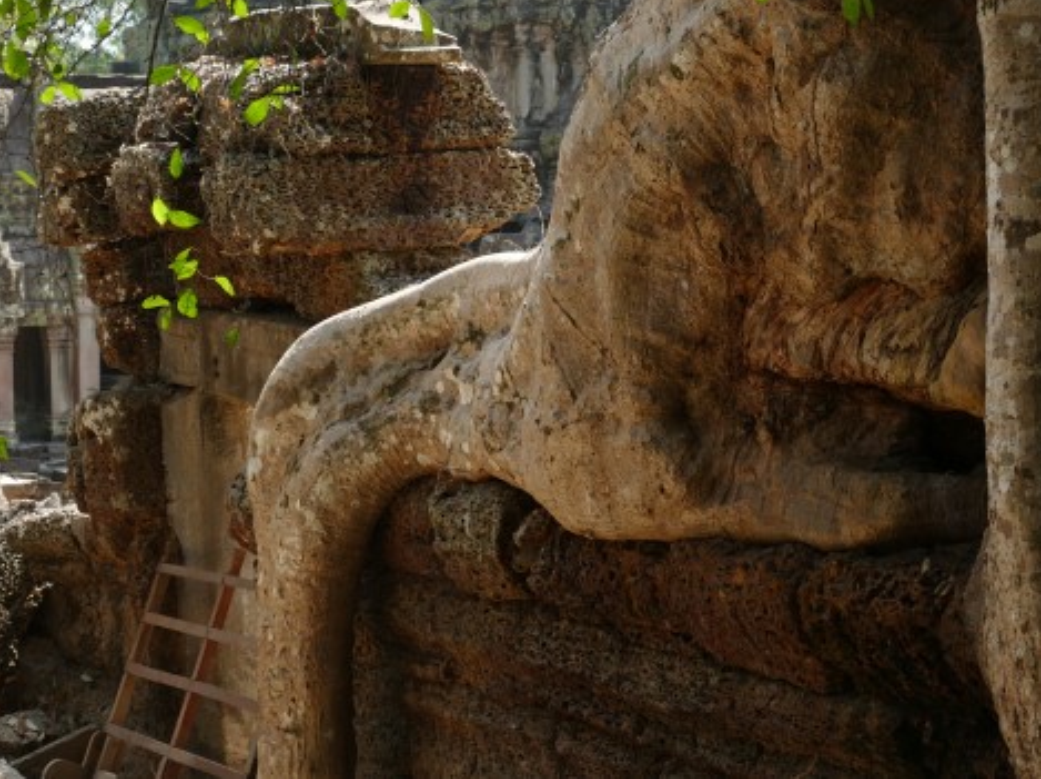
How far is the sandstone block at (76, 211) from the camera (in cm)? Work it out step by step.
Endpoints: (37, 212), (112, 212)
Real span ≈ 22.8 cm
Span in pixels = 112 - 37 = 75 px
Focal length ≈ 1960 px
Distance = focal length * real span / span in pixels = 1960 * 22.8 / 75 = 595.8 cm
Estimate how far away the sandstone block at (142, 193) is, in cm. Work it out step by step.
Endpoints: (147, 142), (147, 237)
Real span ≈ 26.9 cm
Span in pixels = 237 - 142 = 95 px
Distance = focal length * real span / span in pixels = 1960 * 26.9 / 95 = 555.0 cm
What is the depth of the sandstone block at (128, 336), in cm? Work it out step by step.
Endpoints: (130, 303), (130, 376)
Real span ≈ 22.4 cm
Span in pixels = 376 - 303 = 73 px
Distance = focal length * real span / span in pixels = 1960 * 22.4 / 73 = 601.4 cm
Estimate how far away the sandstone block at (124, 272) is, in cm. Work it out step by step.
Endpoints: (82, 272), (168, 272)
Real span ≈ 26.2 cm
Span in pixels = 168 - 82 = 86 px
Distance = focal length * real span / span in pixels = 1960 * 26.2 / 86 = 597.1 cm
